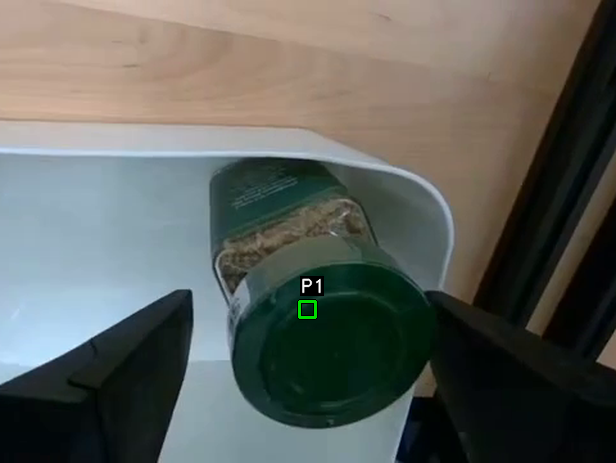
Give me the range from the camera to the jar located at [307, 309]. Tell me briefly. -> Roughly 3.4 inches from the viewpoint.
